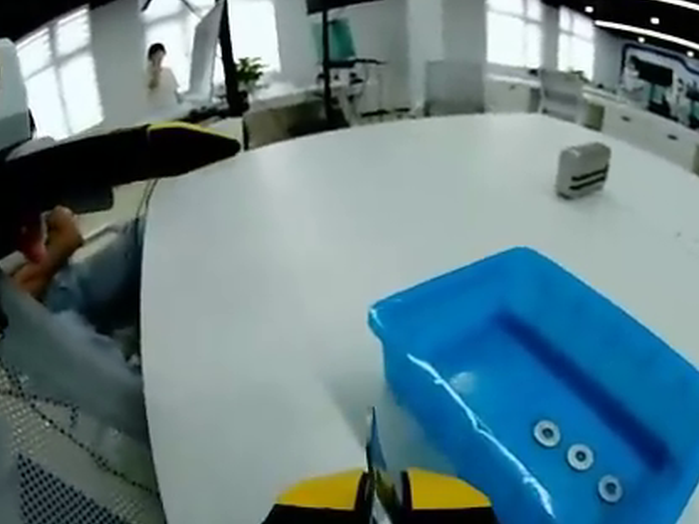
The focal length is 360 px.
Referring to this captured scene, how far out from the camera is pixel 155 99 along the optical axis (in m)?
3.042

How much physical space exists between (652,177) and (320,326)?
0.717m

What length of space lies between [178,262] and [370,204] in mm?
221

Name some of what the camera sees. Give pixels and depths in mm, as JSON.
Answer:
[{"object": "blue container", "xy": [452, 356], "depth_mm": 201}]

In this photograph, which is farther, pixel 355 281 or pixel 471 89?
pixel 471 89

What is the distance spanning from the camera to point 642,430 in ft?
0.423

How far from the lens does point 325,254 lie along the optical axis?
1.049 feet

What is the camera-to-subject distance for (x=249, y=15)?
326.0cm

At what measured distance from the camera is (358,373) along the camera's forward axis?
20.3cm

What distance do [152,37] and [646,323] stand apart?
4447 millimetres

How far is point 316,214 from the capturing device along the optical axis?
1.292ft

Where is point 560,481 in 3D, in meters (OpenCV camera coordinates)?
(0.100, 0.103, 0.123)

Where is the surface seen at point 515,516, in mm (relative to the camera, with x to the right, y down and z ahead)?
(65, 101, 103)

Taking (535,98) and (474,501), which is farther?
(535,98)

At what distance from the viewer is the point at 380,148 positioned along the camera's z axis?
0.613m

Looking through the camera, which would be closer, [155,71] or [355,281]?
[355,281]

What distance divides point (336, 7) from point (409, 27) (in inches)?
102.17

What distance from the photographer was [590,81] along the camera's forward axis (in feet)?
15.141
